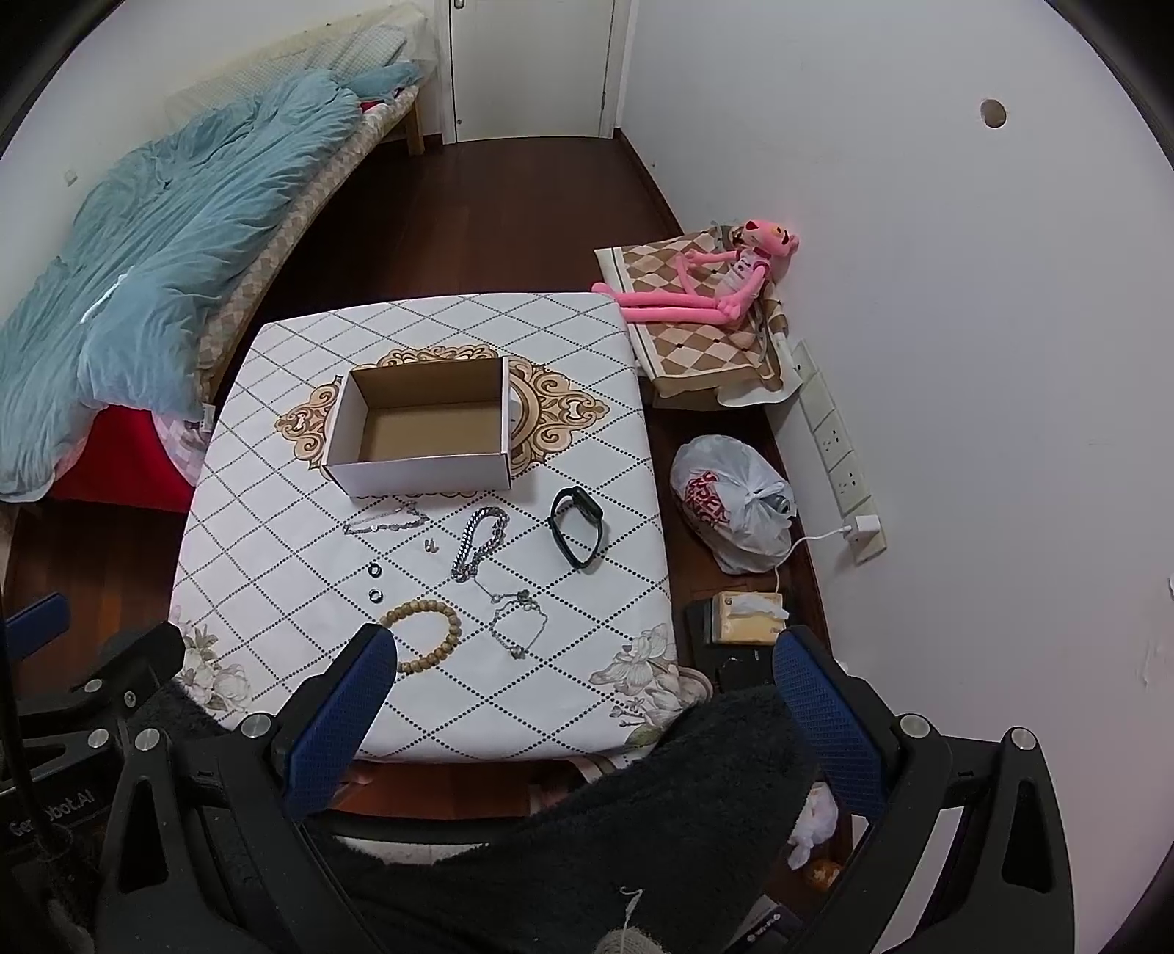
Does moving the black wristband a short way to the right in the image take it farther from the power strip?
no
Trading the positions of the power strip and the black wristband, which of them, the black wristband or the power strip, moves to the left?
the power strip
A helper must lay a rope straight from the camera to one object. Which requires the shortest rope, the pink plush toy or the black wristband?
the black wristband
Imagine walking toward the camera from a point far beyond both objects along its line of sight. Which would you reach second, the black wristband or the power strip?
the black wristband
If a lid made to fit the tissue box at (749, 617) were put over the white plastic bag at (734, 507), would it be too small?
yes
